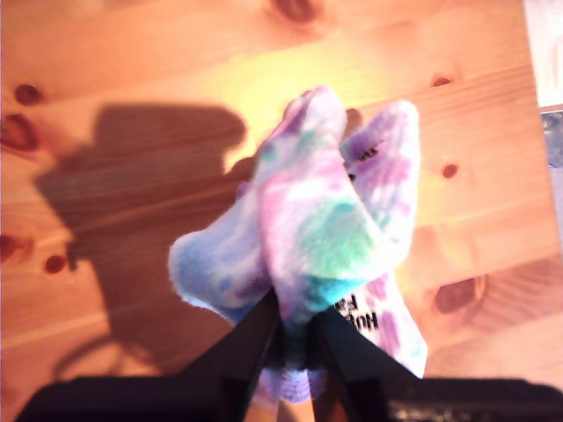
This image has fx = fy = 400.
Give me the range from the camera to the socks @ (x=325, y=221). Approx. 4.8 inches.
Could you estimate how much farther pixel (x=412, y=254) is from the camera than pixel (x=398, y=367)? Approx. 8.3 inches.
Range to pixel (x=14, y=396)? Approx. 11.0 inches.
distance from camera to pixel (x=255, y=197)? Approx. 5.5 inches.
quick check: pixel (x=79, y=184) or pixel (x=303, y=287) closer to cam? Pixel (x=303, y=287).
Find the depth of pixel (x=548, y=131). Approx. 11.5 inches.
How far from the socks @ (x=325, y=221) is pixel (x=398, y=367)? Approx. 2.0 inches.
